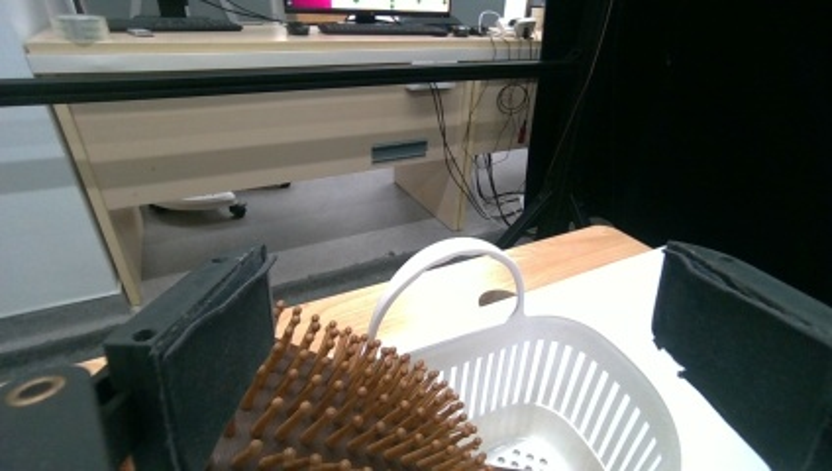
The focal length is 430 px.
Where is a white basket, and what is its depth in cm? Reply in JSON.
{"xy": [568, 411], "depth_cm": 25.5}
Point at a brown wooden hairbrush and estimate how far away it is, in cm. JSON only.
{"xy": [348, 407], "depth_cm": 10.9}
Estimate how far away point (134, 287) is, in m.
1.27
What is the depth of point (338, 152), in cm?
138.9
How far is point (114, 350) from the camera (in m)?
0.06
